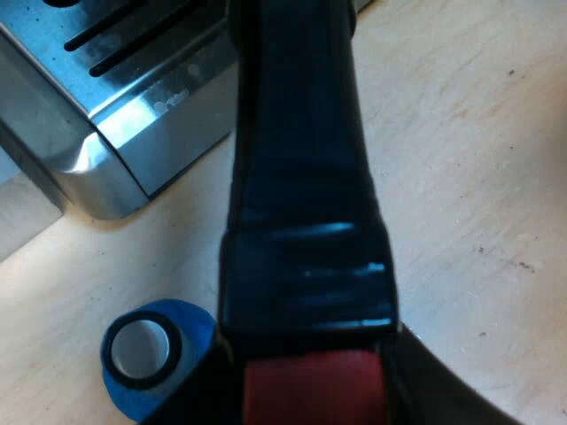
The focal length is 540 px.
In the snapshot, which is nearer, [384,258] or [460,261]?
[384,258]

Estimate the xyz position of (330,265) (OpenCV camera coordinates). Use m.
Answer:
(0.005, 0.005, 0.074)

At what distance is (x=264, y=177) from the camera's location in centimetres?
8.0

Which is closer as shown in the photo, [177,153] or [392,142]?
[177,153]

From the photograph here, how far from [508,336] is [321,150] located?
20.0 cm

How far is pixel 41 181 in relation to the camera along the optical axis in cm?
22.0

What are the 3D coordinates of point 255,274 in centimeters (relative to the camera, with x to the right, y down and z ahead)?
(-0.5, 0.7, 7.3)

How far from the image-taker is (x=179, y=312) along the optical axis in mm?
222

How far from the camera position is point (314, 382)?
0.072 metres

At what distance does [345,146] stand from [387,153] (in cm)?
19.7

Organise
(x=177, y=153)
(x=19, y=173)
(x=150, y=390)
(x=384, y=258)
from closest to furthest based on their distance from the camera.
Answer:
1. (x=384, y=258)
2. (x=150, y=390)
3. (x=19, y=173)
4. (x=177, y=153)

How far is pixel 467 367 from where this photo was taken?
0.241m

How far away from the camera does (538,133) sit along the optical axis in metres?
0.285

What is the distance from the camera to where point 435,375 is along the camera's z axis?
0.073 meters

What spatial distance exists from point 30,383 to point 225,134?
13.7 centimetres

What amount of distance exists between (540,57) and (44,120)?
0.257 metres

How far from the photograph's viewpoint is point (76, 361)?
22.9 cm

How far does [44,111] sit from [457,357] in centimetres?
20.1

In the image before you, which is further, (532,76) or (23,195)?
(532,76)

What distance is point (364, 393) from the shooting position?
0.235ft

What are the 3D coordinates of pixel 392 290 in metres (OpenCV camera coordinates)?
(0.014, 0.009, 0.075)

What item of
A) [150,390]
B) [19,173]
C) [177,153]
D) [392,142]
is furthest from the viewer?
[392,142]

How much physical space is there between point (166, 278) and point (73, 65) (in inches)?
3.80
